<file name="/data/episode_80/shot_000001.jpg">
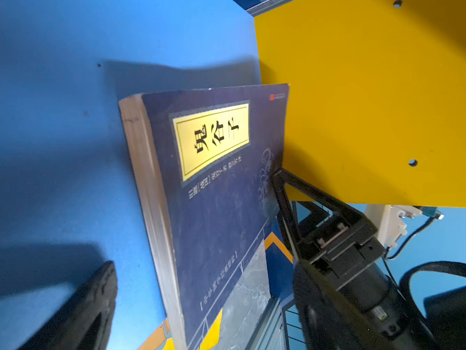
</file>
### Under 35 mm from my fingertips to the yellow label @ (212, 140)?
no

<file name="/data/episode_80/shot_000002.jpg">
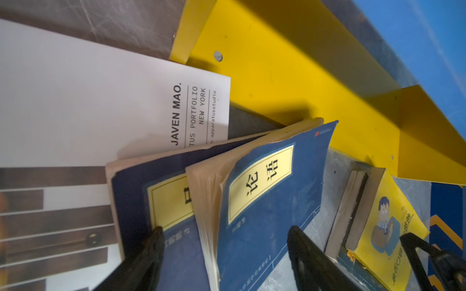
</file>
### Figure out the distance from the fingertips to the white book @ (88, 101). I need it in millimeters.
112

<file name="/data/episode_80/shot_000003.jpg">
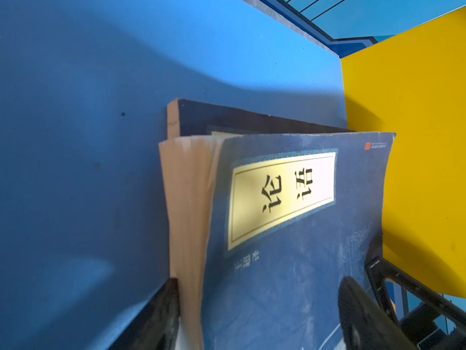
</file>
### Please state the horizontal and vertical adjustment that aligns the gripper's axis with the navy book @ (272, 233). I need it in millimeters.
right: 6, then up: 7

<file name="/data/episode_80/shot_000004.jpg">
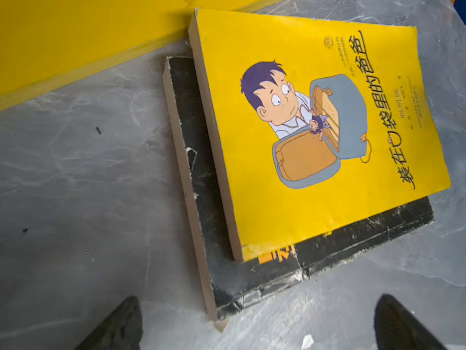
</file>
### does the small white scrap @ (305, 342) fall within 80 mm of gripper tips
no

